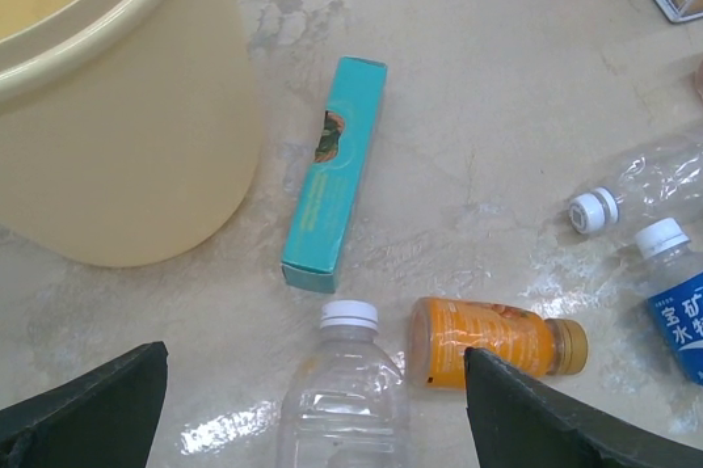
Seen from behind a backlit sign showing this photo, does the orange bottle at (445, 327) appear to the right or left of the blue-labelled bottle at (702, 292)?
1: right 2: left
1: right
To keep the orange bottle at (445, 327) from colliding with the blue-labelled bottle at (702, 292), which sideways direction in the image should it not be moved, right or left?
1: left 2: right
2: right
